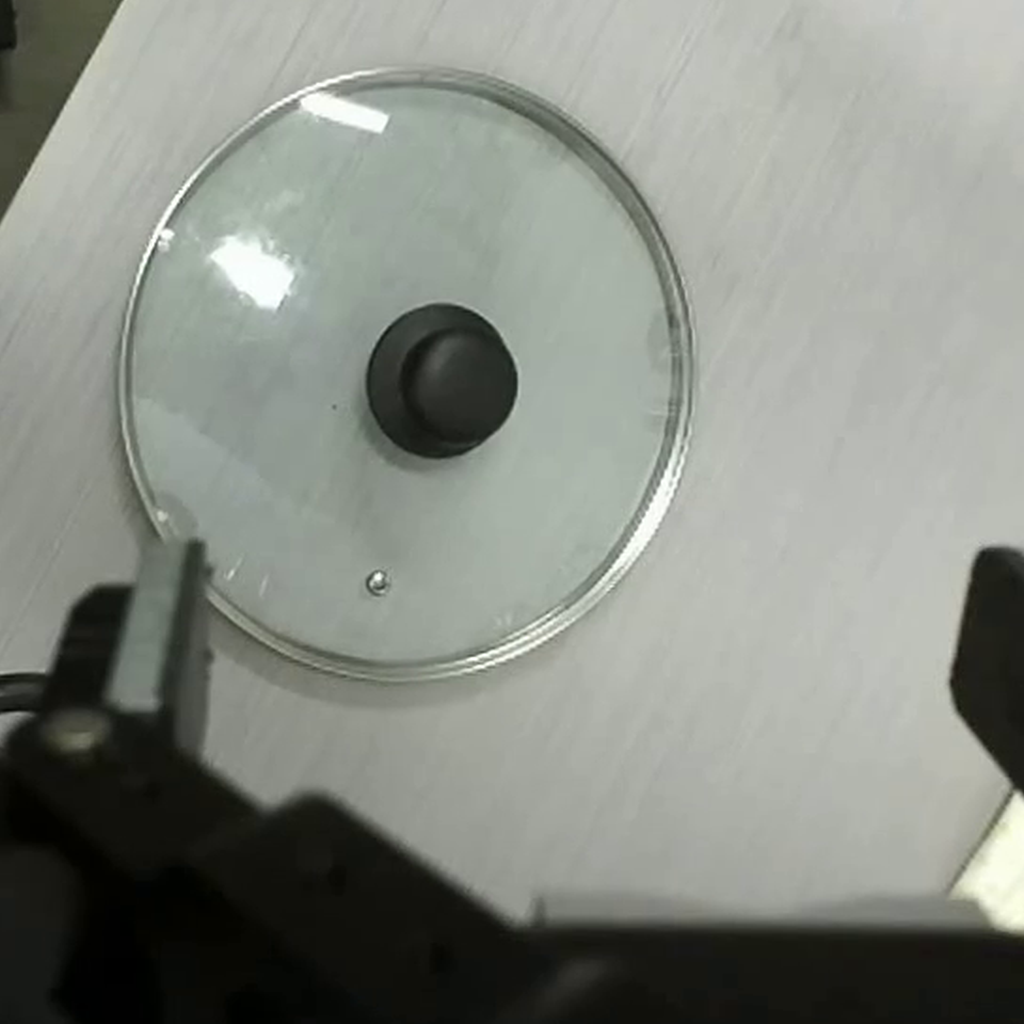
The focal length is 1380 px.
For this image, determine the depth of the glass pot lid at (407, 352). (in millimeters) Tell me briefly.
Looking through the camera, the glass pot lid at (407, 352) is about 541 millimetres away.
